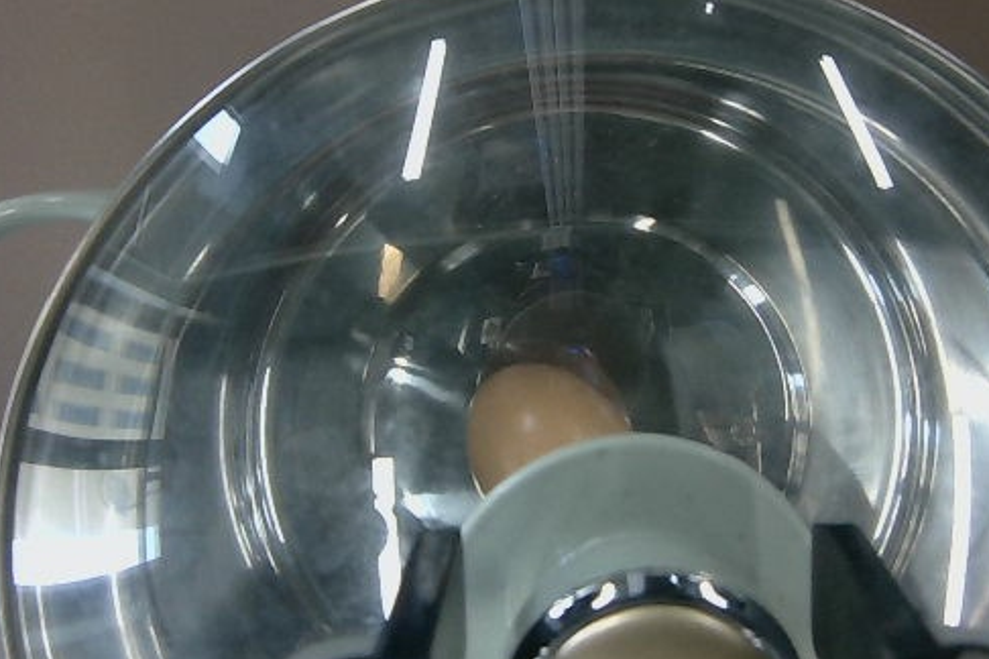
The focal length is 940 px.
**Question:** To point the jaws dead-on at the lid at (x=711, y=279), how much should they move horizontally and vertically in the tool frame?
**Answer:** To center the lid at (x=711, y=279) on the tool axis, the gripper moves 0.032 meters to the right and 0.032 meters up.

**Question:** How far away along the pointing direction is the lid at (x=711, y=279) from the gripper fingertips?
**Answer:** 0.127 meters from the fingertips.

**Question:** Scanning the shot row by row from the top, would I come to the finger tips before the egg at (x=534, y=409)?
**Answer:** No.

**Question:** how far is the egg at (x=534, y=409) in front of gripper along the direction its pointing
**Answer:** I'd say 0.094 meters.

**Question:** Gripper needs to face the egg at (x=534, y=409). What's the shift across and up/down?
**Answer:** 0.021 meters to the left and 0.001 meters up, then it's aligned.

